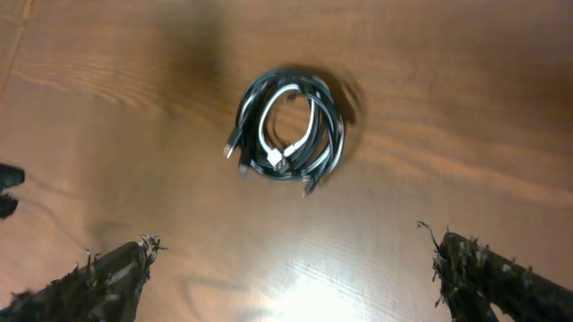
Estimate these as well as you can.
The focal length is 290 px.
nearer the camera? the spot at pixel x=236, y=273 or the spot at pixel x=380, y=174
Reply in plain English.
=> The spot at pixel x=380, y=174, it seems.
